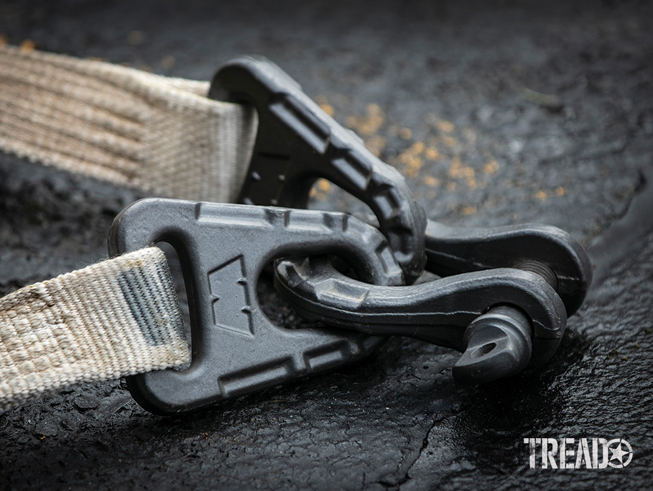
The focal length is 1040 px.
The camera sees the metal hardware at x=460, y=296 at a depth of 43 centimeters.
